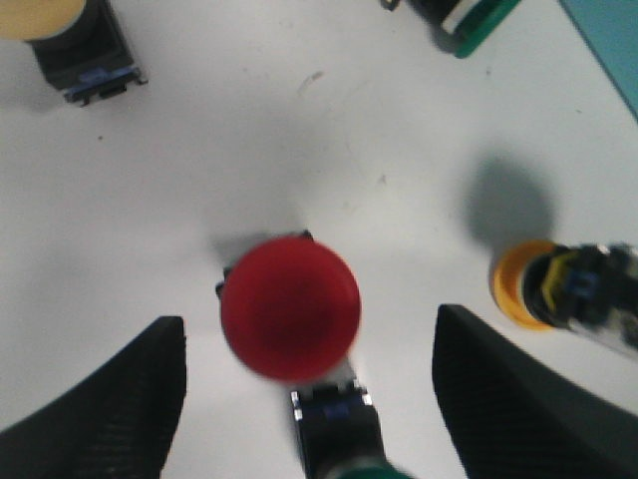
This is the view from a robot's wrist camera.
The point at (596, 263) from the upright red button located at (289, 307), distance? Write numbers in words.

Four inches

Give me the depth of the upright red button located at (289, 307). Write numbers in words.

Five inches

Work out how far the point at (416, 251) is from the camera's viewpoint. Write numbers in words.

Nine inches

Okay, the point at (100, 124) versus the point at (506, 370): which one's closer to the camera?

The point at (506, 370)

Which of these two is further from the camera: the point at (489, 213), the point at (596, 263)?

The point at (489, 213)

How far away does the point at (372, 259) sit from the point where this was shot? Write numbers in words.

Eight inches

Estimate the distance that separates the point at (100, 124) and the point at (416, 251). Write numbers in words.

Six inches

